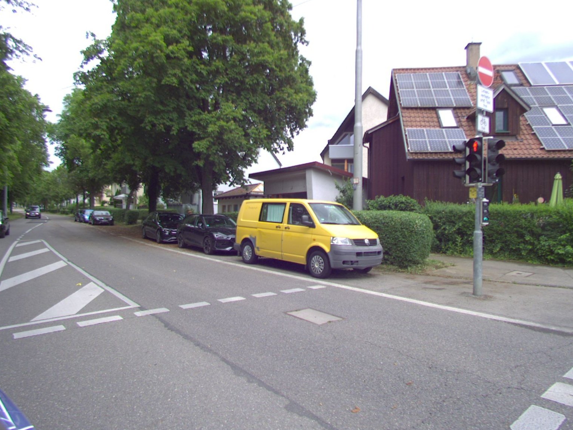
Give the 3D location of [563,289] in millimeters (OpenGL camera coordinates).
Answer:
(6162, -1602, -8231)

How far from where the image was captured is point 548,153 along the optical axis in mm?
14648

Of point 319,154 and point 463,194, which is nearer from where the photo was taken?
point 463,194

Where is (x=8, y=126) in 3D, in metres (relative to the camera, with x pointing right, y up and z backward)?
(-21.54, 6.62, -28.95)

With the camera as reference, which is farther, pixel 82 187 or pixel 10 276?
pixel 82 187

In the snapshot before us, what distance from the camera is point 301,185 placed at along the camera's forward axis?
2216 cm

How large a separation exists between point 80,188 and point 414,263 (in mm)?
63342

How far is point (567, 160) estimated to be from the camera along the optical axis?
1471cm

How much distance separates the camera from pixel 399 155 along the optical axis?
19.5m

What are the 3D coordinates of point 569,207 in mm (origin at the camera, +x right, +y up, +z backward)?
(8419, 221, -10977)

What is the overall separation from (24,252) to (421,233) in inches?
524

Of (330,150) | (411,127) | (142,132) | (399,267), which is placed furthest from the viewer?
(330,150)

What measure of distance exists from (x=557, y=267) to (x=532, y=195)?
5.13 meters

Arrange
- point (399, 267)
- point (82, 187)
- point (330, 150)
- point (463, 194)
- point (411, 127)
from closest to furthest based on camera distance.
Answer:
point (399, 267)
point (463, 194)
point (411, 127)
point (330, 150)
point (82, 187)

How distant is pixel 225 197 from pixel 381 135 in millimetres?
18574

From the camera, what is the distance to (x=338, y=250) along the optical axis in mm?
8529

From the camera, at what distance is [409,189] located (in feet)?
54.7

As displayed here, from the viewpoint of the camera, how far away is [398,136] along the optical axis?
1945 centimetres

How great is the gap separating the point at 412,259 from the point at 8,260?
38.7ft

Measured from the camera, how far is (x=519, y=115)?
1552cm

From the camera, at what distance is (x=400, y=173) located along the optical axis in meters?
19.2

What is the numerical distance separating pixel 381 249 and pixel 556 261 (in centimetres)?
643

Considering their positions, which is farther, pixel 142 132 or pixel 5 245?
pixel 142 132
